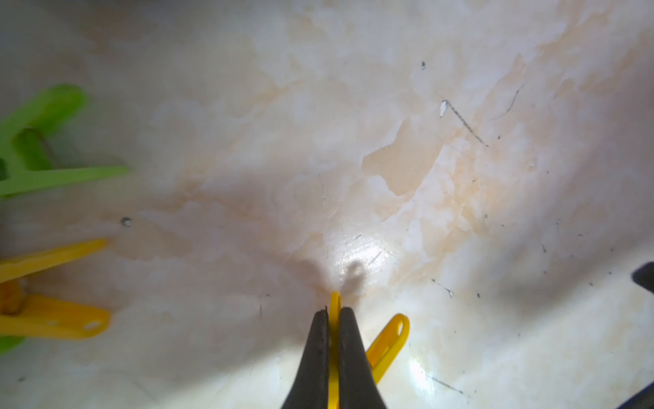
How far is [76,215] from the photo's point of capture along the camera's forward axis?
0.266 feet

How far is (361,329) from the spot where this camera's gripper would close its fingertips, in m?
0.027

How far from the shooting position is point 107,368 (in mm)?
89

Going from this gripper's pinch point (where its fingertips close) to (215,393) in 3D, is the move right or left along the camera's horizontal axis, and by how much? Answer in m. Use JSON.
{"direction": "left", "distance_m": 0.049}

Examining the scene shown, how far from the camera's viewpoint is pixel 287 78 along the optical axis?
92mm

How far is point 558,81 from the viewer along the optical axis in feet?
0.408

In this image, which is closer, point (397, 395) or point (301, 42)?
point (301, 42)

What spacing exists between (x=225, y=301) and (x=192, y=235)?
2.9cm

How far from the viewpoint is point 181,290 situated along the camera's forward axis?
0.092 metres

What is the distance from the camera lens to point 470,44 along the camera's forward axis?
0.109 metres

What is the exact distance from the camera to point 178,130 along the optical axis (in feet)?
0.280

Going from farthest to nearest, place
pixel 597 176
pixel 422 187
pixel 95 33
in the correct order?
1. pixel 597 176
2. pixel 422 187
3. pixel 95 33

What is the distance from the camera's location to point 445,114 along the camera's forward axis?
0.362 ft

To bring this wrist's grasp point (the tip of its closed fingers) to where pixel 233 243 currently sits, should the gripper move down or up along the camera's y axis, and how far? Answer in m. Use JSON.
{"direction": "up", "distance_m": 0.033}

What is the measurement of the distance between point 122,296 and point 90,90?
7.0 centimetres

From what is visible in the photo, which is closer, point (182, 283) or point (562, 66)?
point (182, 283)

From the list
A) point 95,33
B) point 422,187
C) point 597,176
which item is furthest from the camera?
point 597,176

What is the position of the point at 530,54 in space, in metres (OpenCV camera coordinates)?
(0.105, -0.069, 0.118)

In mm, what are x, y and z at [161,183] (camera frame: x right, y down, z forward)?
(-63, -5, 86)

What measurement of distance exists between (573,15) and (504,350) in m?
0.180

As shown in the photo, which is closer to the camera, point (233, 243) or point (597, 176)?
point (233, 243)

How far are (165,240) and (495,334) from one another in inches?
7.03

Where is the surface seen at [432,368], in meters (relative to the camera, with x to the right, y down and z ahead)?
(0.058, 0.089, 0.127)

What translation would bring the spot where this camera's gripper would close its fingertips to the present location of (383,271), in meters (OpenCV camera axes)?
(0.027, -0.017, 0.017)

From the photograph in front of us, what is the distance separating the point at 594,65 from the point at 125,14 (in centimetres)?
22.6

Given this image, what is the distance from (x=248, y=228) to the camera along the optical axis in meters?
0.095

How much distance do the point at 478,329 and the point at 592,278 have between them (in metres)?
0.090
